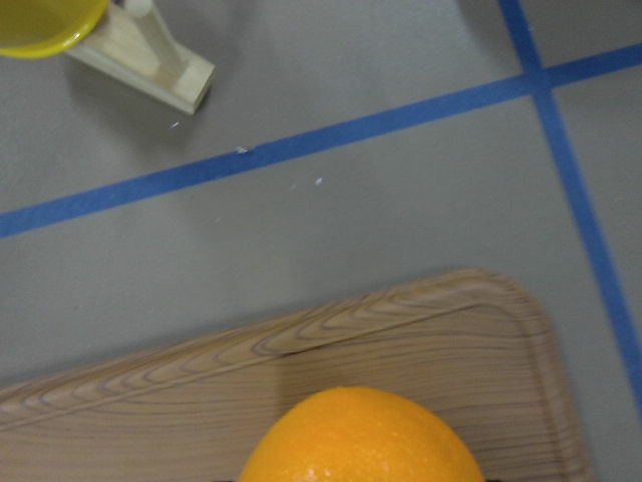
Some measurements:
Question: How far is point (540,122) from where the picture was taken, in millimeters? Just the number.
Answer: 211

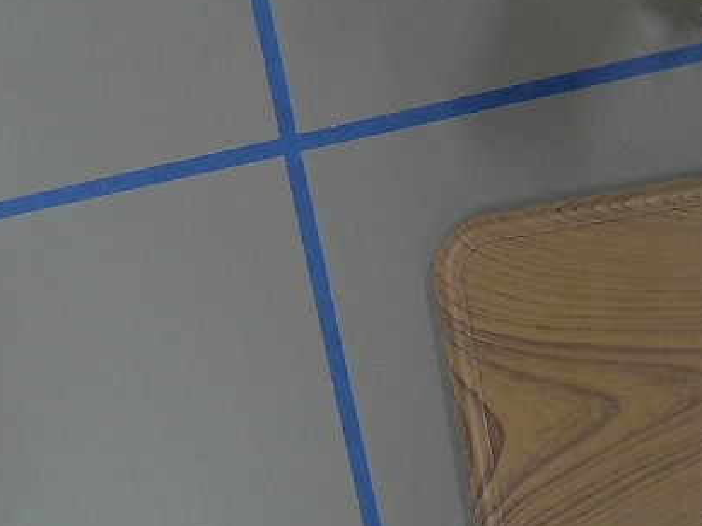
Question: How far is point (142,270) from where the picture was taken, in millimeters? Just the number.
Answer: 463

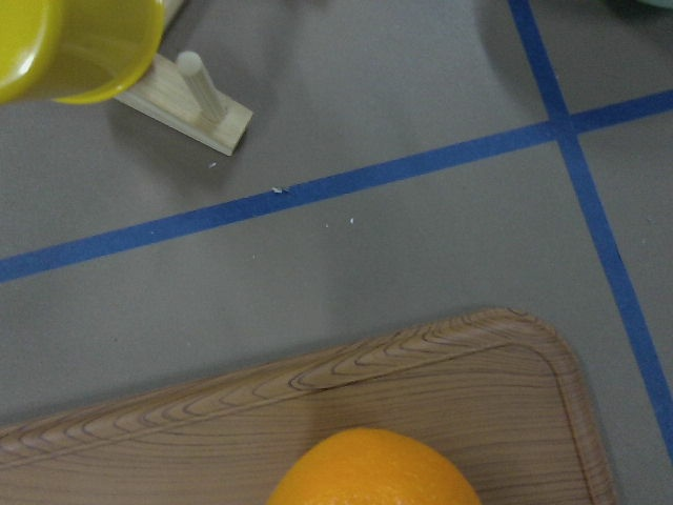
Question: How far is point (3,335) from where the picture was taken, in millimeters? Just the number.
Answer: 206

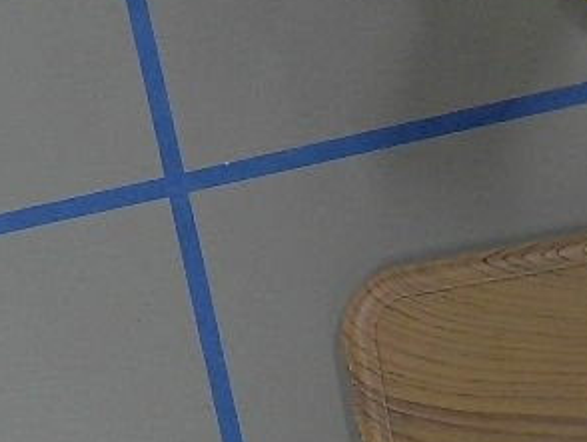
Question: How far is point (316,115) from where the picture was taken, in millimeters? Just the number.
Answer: 468

